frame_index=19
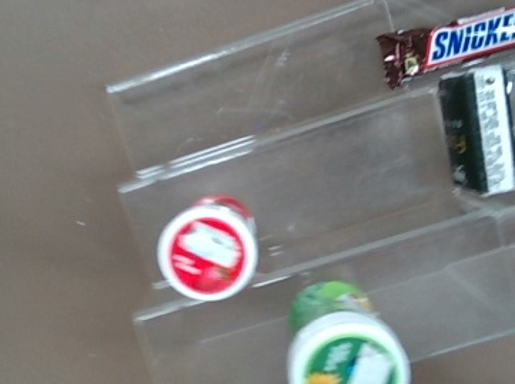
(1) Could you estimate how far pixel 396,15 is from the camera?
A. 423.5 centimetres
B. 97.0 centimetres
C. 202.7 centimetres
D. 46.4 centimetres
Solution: D
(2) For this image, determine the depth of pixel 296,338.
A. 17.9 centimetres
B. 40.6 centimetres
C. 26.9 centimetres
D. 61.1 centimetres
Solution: C
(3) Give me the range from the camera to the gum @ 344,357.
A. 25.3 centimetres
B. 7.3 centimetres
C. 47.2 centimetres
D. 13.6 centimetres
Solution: A
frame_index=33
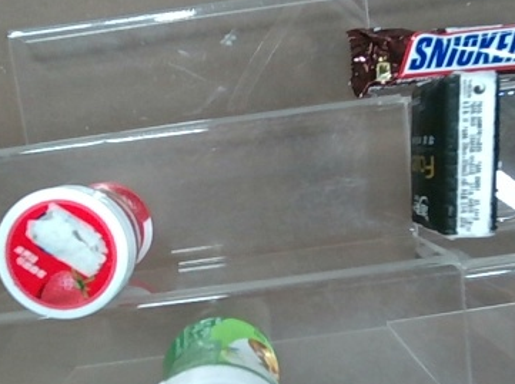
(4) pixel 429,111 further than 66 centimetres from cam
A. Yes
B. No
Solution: B
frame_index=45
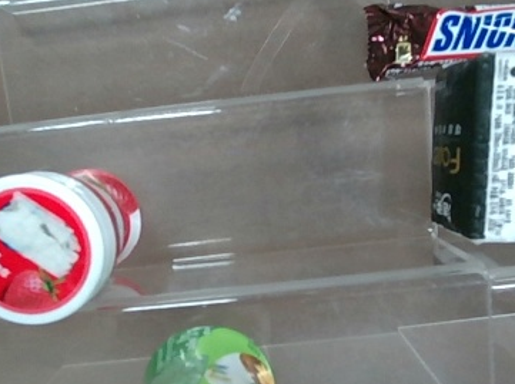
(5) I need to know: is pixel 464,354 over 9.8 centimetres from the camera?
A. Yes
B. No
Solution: A
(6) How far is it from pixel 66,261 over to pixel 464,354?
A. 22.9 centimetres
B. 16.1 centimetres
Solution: B
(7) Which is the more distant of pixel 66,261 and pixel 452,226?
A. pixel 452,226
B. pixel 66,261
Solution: A
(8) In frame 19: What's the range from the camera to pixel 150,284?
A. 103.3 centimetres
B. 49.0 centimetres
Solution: B
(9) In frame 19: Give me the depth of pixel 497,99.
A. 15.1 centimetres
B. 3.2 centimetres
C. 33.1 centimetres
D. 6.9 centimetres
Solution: C
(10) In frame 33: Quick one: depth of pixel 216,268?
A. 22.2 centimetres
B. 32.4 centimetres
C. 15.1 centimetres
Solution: B
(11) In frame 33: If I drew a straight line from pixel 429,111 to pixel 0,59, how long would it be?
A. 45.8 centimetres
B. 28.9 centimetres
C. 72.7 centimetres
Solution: B
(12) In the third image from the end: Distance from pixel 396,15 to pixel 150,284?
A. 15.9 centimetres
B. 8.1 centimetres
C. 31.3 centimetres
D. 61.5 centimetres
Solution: C
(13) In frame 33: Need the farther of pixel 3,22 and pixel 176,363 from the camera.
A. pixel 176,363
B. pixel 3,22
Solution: B
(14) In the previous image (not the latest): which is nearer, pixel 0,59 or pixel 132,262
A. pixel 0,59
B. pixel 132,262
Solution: B
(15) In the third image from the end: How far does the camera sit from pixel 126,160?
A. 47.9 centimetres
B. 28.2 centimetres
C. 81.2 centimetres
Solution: A
